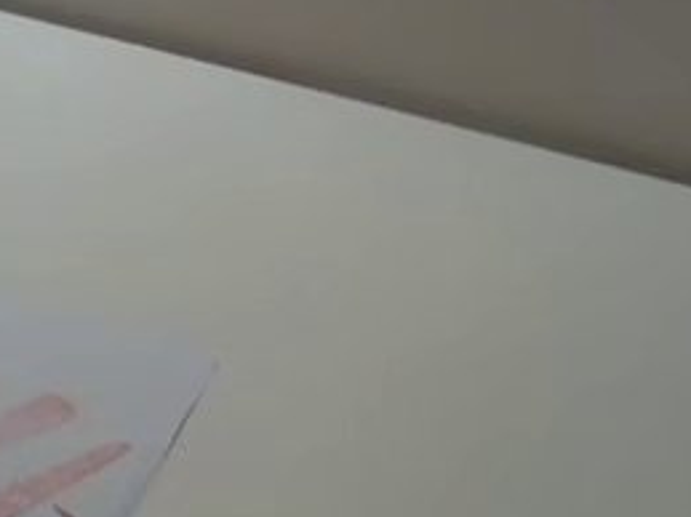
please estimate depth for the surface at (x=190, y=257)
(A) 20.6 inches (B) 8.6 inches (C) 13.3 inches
C
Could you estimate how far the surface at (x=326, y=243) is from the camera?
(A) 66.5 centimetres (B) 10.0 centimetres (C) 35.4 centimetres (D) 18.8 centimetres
C
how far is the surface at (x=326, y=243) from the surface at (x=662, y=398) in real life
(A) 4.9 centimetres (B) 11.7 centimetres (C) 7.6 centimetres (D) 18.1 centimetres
B
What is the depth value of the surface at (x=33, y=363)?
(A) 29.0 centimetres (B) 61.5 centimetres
A
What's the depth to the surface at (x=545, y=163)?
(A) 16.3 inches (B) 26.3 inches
A
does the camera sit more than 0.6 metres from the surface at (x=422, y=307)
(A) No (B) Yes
A
